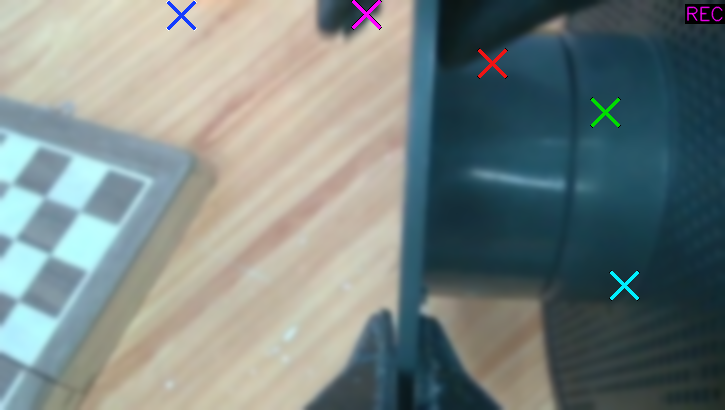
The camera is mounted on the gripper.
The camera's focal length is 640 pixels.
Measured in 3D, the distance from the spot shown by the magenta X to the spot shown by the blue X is 40.9 centimetres.
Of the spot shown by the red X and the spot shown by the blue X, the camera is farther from the spot shown by the blue X.
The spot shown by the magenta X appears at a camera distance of 11.6 centimetres.
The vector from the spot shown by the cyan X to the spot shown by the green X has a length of 4.5 centimetres.
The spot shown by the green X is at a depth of 15.5 centimetres.
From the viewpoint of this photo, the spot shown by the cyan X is 16.2 centimetres away.
